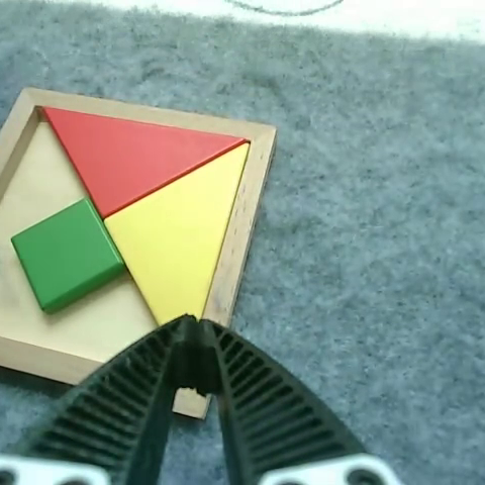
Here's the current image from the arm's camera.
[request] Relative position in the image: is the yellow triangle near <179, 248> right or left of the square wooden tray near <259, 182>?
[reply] left
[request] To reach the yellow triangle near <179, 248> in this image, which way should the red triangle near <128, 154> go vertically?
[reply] down
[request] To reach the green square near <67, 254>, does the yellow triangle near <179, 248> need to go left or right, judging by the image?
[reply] left
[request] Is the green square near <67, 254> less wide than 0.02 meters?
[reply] no
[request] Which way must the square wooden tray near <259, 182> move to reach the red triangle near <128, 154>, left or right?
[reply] left
